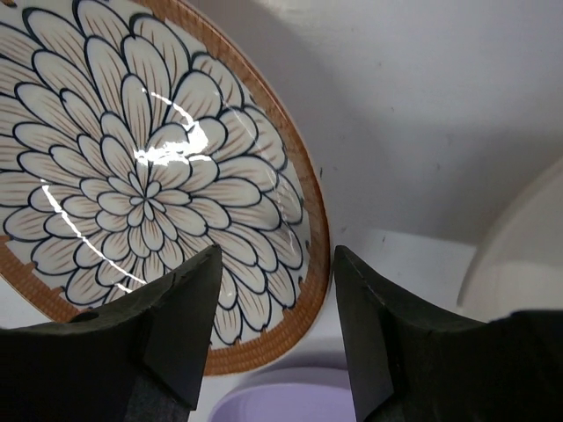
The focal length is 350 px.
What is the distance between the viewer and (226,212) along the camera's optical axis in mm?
172

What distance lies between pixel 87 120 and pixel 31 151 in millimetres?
42

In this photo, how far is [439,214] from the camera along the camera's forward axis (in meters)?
0.150

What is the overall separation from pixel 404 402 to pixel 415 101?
4.11 inches

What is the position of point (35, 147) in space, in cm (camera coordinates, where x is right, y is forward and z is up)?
(-13.2, 17.9, 3.3)

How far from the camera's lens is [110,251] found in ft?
0.685

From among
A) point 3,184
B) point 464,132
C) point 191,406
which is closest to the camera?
point 191,406

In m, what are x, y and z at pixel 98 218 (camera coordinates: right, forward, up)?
(-0.111, 0.200, -0.005)

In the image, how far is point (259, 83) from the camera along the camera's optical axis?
106 millimetres

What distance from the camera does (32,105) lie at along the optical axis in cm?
16.4

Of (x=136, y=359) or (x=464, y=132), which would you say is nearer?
(x=136, y=359)

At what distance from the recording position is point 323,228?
130 mm

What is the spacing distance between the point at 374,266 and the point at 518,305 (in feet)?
0.220

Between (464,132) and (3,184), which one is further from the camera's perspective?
(3,184)

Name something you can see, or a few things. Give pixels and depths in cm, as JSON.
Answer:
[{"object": "lavender plate", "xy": [274, 400], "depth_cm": 24.7}]

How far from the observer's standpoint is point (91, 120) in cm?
16.7

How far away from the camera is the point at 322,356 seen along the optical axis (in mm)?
215

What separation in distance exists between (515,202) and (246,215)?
116mm
